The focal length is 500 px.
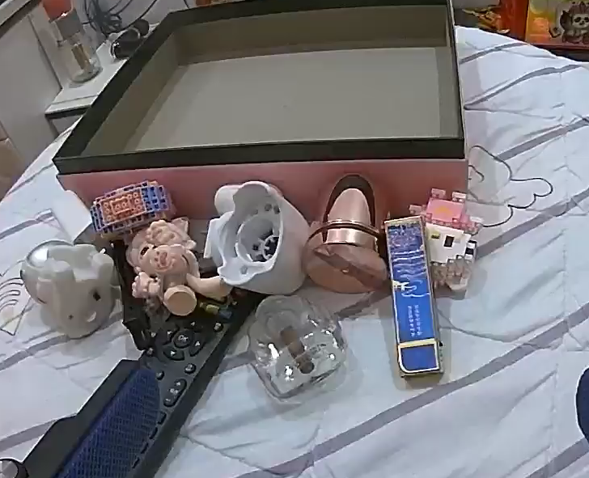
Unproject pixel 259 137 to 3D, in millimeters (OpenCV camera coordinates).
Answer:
(-28, -78, 381)

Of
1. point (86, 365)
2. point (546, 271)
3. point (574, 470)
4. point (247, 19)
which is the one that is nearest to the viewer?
point (574, 470)

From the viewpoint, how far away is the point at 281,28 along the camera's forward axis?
1.507 ft

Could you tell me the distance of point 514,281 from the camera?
0.253 m

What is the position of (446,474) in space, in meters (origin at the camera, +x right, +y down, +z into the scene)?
(0.064, 0.105, 0.195)

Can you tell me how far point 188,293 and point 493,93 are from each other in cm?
28.0

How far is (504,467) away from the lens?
0.190m

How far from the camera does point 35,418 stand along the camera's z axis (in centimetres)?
25.7

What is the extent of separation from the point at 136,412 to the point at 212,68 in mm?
430

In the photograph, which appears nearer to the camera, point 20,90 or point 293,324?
point 293,324

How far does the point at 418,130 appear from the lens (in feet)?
1.150

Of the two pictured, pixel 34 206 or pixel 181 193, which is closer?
pixel 181 193

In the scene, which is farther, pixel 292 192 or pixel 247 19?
pixel 247 19

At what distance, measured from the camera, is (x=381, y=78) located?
404 mm

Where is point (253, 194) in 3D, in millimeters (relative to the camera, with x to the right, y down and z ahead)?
(-23, -25, 277)

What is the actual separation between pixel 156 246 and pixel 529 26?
0.992 metres

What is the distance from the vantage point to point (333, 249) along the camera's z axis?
0.256 m

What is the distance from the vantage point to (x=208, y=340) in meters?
0.262

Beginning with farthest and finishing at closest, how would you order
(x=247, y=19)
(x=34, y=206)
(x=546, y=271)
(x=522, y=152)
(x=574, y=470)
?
(x=247, y=19) > (x=34, y=206) > (x=522, y=152) > (x=546, y=271) > (x=574, y=470)

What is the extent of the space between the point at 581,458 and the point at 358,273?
0.485 ft

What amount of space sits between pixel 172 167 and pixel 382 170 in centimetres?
13.1

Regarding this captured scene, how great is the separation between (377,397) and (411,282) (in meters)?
0.058

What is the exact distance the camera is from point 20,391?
27.2cm
